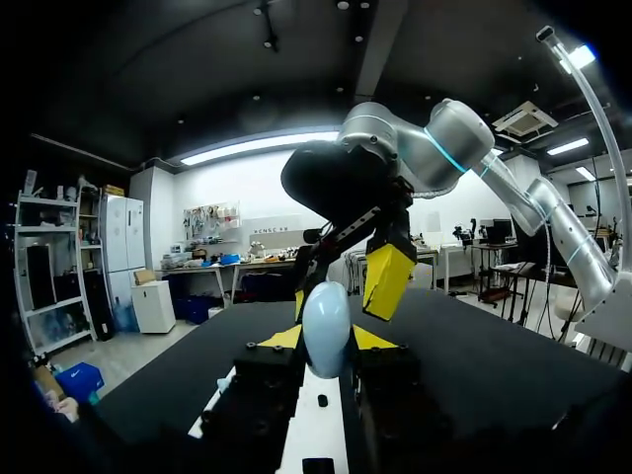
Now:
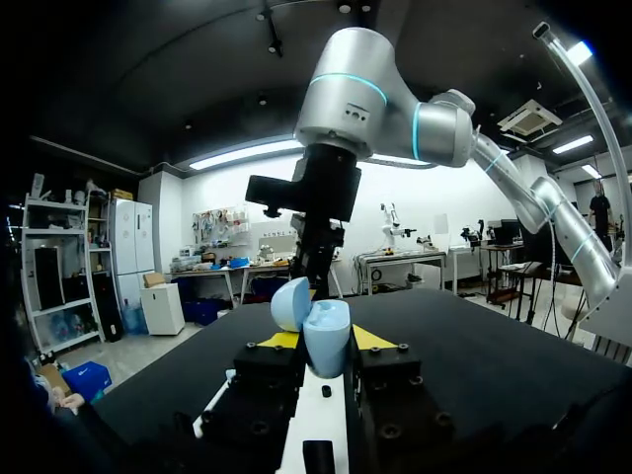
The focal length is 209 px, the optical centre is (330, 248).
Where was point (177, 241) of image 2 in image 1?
[168, 237]
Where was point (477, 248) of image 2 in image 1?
[469, 247]
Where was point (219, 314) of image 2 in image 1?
[210, 312]
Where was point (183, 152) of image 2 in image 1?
[175, 147]
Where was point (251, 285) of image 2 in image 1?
[241, 282]
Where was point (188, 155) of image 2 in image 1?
[180, 150]
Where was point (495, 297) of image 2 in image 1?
[487, 296]
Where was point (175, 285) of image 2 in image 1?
[166, 283]
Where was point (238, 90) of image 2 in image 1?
[232, 85]
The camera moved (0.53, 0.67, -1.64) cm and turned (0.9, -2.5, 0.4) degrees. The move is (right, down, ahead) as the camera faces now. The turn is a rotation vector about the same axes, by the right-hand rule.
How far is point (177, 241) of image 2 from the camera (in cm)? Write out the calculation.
In image 1: (168, 237)
Lens distortion: too large to triangulate
Estimated depth ≈ 298.4 cm
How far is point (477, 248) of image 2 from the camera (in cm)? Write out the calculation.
In image 1: (469, 247)
Lens distortion: too large to triangulate
Estimated depth ≈ 243.8 cm
